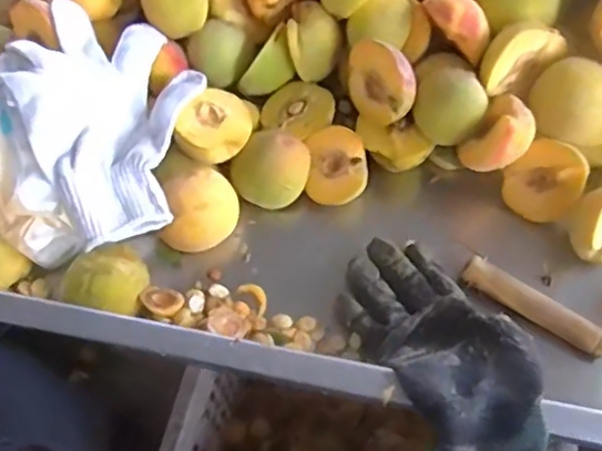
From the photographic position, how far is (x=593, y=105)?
0.478 m

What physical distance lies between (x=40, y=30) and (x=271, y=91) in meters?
0.191

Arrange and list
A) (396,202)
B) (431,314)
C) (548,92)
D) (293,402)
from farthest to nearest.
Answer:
(293,402)
(396,202)
(548,92)
(431,314)

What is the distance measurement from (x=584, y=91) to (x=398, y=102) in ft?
0.444

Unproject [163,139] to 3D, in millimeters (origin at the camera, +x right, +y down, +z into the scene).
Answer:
(-102, -63, 477)

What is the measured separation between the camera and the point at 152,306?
18.49 inches

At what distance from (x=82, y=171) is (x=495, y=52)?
0.318 meters

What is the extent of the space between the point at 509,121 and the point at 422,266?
121mm

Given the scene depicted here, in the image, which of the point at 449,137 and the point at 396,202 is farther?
the point at 396,202

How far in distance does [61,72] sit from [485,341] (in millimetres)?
360

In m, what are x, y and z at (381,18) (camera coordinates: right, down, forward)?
(0.062, -0.159, 0.505)

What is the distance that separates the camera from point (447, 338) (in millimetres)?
431

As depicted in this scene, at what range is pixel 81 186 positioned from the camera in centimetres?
46.7

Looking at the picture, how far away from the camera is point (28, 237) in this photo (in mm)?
461

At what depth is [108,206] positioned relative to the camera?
1.523 feet

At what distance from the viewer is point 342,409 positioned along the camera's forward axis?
733mm

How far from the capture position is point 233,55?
1.793 ft

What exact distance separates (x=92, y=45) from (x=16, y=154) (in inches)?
4.31

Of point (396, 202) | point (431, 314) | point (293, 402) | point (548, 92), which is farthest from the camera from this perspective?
point (293, 402)

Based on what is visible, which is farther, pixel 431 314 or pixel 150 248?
pixel 150 248

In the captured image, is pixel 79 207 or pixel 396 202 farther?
pixel 396 202

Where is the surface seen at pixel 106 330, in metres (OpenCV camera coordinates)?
(-0.128, 0.070, 0.417)

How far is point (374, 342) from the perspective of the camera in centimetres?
44.9
